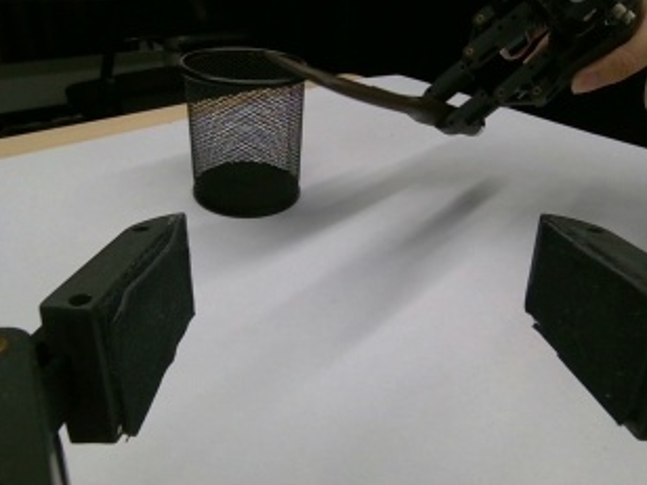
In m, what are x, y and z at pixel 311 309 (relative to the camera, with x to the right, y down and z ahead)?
(-0.006, 0.038, 0.260)

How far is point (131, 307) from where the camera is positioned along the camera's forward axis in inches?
3.00

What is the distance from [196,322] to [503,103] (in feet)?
0.799

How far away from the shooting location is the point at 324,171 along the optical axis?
40.9cm

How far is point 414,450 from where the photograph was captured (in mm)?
192

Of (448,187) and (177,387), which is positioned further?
(448,187)

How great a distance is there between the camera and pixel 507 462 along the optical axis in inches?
7.50

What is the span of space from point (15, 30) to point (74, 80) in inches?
9.32

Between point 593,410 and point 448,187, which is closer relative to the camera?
point 593,410

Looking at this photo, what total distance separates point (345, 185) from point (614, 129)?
0.991 meters

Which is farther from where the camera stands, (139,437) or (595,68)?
(595,68)

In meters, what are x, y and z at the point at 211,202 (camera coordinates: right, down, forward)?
(-0.082, -0.029, 0.333)

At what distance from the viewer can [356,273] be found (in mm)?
289

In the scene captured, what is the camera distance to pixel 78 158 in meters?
0.391

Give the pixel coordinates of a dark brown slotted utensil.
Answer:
[349,89]

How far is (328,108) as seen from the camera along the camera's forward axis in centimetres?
54.7

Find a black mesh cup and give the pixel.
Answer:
[242, 137]

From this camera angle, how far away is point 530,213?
374mm

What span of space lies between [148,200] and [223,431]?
0.678ft
